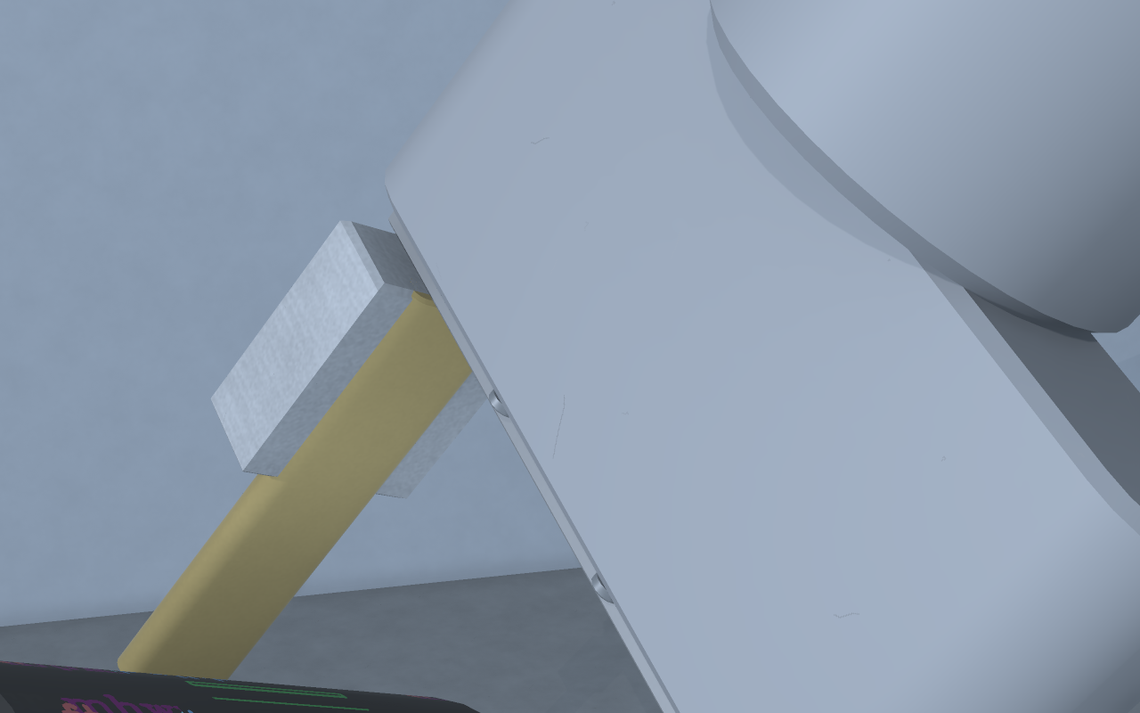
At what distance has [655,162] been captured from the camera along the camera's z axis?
0.275 meters

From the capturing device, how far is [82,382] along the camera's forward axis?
126.77 inches

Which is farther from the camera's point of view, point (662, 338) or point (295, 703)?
point (295, 703)

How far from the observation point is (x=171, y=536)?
3.332 m

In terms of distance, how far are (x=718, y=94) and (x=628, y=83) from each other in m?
0.017

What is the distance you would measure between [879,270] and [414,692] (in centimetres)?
291.3

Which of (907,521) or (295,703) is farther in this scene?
(295,703)

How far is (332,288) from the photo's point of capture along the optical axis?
316mm

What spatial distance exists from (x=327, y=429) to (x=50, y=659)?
3010 millimetres

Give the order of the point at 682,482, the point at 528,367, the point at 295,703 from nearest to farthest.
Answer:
the point at 682,482 < the point at 528,367 < the point at 295,703

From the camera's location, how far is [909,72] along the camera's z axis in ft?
0.748

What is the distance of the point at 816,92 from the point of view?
0.767 feet

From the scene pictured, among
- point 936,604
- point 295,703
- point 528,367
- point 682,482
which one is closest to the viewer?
point 936,604

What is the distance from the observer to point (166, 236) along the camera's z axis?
318.0 cm

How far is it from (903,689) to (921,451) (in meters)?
0.027

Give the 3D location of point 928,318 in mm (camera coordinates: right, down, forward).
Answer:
(41, -4, 239)

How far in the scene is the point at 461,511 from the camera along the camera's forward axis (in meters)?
3.435

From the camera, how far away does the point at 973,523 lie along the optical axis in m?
0.230

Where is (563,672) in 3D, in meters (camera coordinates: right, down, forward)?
(-0.010, 0.474, 3.160)

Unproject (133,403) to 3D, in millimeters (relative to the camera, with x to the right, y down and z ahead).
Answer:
(-674, 72, 3249)

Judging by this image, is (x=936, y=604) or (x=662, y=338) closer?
(x=936, y=604)

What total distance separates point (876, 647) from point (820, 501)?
0.062ft

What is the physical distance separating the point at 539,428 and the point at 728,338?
0.112 feet
